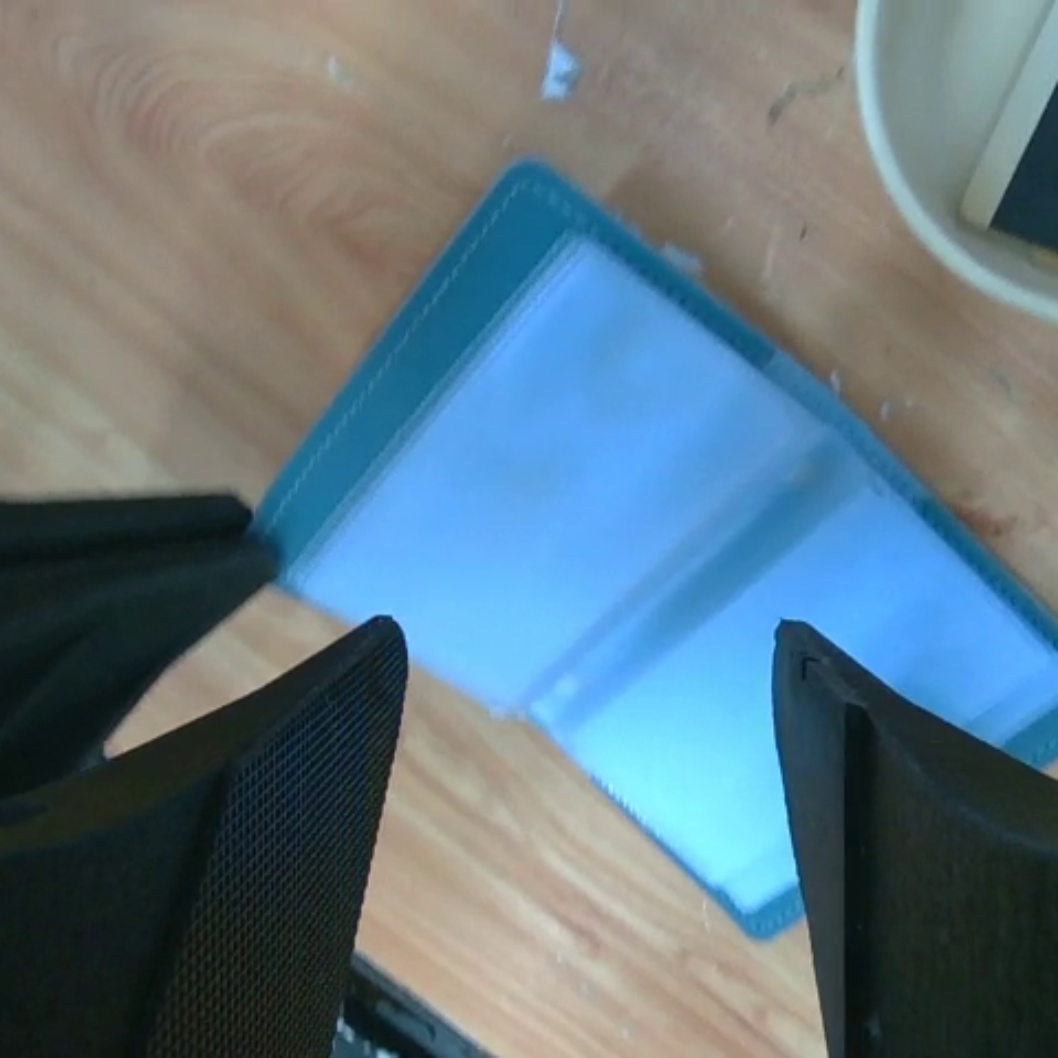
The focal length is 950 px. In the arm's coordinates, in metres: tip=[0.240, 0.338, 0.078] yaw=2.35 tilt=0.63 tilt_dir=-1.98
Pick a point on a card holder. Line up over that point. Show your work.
Card holder: at (578, 486)
Going straight down, the gripper lands at: (653, 563)
Gap right in the picture ≈ -0.012 m
Gap up in the picture ≈ 0.016 m
Picture right, in the arm's axes = (cos(yaw), sin(yaw)) = (cos(2.35), sin(2.35)) = (-0.703, 0.711)
Picture up, in the arm's axes = (-sin(yaw), cos(yaw)) = (-0.711, -0.703)
Move = gap right × picture right + gap up × picture up = -0.012 × (-0.703, 0.711) + 0.016 × (-0.711, -0.703) = (-0.003, -0.020) m
New position = tip + move = (0.240, 0.338) + (-0.003, -0.020) = (0.237, 0.318) m
Distance to move = √((-0.003)² + (-0.020)²) = 0.02022 m
Lined up before moving (within 0.02 m)? 0.02022 ≥ 0.02, so no
